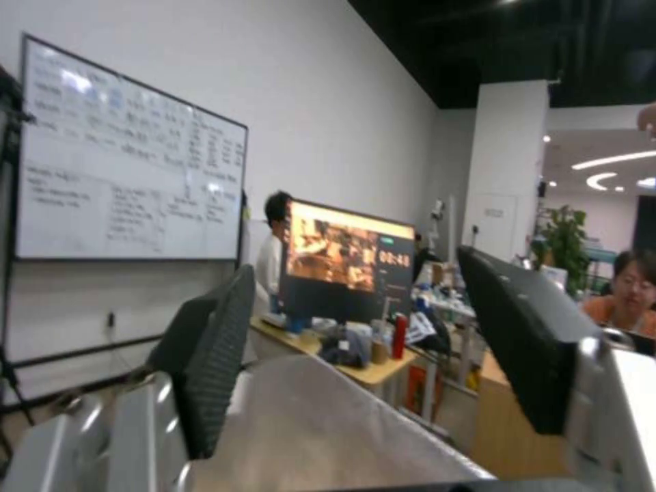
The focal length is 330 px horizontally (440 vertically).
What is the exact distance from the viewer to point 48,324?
82.07 inches

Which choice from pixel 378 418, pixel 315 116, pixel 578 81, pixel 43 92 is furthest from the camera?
pixel 578 81

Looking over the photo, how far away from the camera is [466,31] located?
15.479 feet

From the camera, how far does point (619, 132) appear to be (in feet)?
16.164

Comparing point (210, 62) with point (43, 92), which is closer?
point (43, 92)

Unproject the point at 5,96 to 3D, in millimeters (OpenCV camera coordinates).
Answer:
(-855, -310, 870)

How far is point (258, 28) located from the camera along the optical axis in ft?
9.766

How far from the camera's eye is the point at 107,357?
239.3 centimetres

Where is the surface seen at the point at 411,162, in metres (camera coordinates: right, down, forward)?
(1.505, -1.195, 6.009)

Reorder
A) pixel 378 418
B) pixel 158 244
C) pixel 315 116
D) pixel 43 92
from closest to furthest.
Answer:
pixel 378 418 < pixel 43 92 < pixel 158 244 < pixel 315 116

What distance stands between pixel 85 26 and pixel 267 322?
1.757m

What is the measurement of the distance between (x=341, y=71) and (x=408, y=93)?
1969 millimetres

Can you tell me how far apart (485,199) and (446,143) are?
4.184 feet

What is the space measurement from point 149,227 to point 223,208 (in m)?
0.639

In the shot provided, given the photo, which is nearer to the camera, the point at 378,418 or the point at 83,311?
the point at 378,418

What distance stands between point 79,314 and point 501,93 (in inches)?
226.63

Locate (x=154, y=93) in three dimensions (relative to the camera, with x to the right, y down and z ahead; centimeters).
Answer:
(-119.8, -81.2, 226.4)

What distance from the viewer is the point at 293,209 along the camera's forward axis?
1.366 meters

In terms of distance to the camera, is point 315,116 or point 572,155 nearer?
point 315,116

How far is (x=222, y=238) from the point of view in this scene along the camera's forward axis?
2875 millimetres

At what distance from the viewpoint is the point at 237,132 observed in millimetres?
2868

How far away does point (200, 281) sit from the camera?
2.971 meters

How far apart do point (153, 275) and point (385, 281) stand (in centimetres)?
197.6
